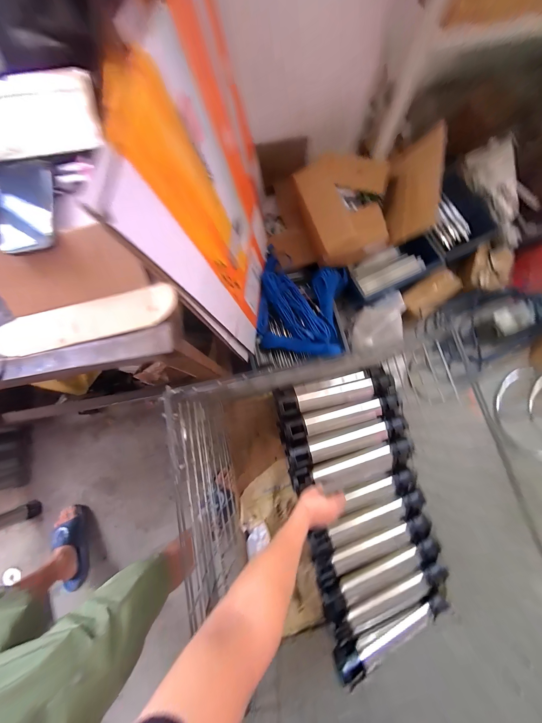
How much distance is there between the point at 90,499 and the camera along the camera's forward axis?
42.28 inches

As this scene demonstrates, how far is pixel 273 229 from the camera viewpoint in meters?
1.198

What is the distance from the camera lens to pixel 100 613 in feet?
1.458

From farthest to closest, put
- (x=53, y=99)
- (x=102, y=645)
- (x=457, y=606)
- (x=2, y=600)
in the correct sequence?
(x=457, y=606) → (x=2, y=600) → (x=53, y=99) → (x=102, y=645)

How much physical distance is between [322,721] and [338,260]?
136.6 centimetres

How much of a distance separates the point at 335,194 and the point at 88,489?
1584mm

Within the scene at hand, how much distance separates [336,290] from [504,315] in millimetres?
724

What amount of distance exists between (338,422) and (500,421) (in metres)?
0.938

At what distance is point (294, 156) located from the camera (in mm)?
1101

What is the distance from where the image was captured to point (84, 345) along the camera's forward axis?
44.1 cm

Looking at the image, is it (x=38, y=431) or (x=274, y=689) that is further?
(x=38, y=431)

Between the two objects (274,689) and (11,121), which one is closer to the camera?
(11,121)

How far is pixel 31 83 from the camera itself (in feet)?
1.335

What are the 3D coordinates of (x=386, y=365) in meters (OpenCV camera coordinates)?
(0.383, 0.015, 0.816)

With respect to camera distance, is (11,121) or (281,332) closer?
(11,121)

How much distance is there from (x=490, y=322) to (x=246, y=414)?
116.0 centimetres

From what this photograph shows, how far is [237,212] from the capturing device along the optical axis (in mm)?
698

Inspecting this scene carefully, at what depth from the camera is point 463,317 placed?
3.817 ft

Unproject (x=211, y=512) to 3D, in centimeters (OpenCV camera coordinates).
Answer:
(-15.2, 38.2, 62.3)

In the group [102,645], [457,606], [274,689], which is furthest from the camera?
[457,606]

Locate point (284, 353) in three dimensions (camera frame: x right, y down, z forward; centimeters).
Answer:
(5.6, -3.4, 104.6)

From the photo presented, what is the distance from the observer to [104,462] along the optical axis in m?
1.099

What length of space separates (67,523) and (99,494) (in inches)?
5.29
